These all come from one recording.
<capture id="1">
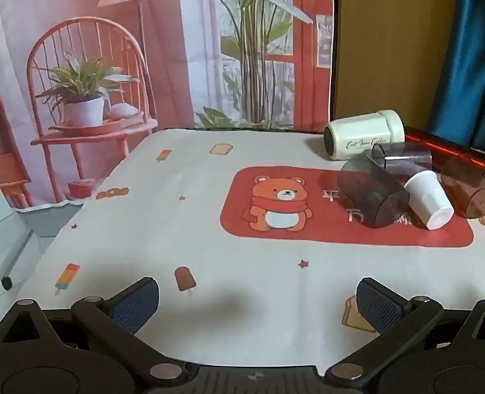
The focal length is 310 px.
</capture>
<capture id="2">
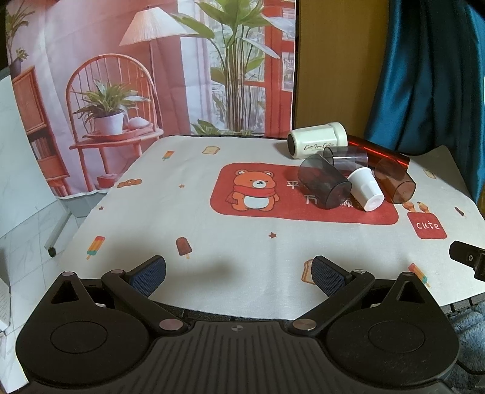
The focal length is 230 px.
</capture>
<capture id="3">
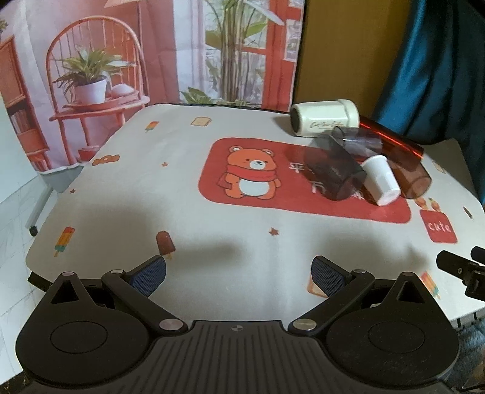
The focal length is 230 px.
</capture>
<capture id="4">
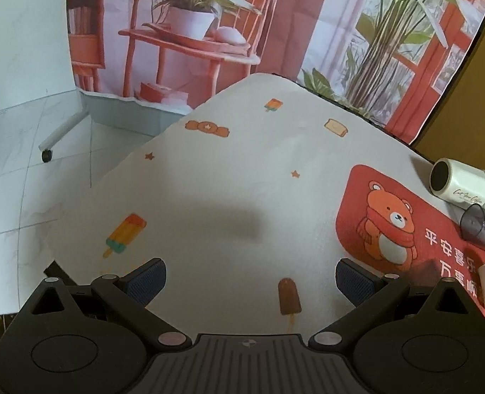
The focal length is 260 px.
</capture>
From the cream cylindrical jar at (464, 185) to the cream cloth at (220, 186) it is 39.6cm.
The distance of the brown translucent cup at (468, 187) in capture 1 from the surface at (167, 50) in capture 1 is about 73.6cm.
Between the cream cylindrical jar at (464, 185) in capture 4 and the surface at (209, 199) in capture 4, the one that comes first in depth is the surface at (209, 199) in capture 4.
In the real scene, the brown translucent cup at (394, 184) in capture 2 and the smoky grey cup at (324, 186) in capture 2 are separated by 16.7cm, point to point.
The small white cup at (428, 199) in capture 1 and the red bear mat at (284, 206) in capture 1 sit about 20.7cm from each other.
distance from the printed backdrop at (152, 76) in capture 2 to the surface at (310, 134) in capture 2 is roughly 57.1cm
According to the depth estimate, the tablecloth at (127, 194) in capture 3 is 32.5cm from the camera.
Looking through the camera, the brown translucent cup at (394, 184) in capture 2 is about 37.9cm away.
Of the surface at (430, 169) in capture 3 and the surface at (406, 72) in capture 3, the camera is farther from the surface at (430, 169) in capture 3.
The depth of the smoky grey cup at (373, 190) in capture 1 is 37.8cm.
